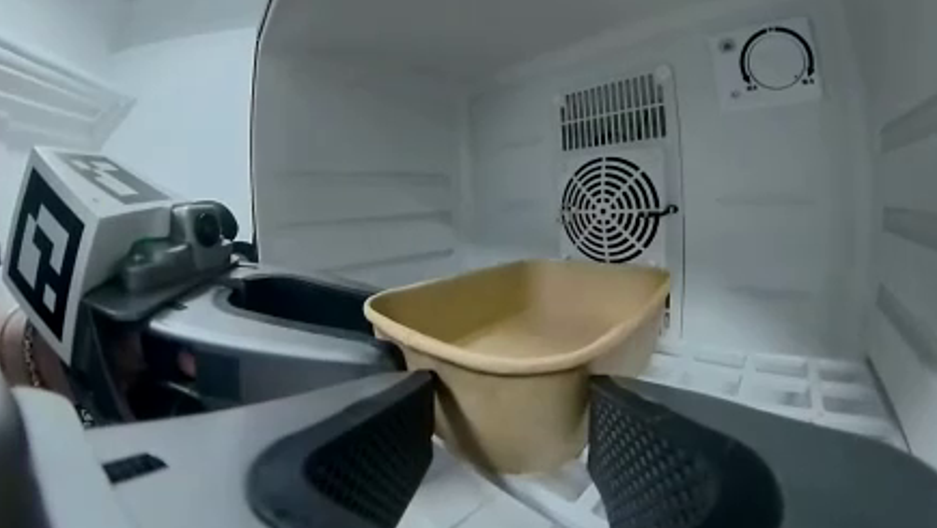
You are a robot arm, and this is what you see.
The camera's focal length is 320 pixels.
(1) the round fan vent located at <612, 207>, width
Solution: Close to 3.2 inches.
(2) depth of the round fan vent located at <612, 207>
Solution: Estimated at 9.3 inches.
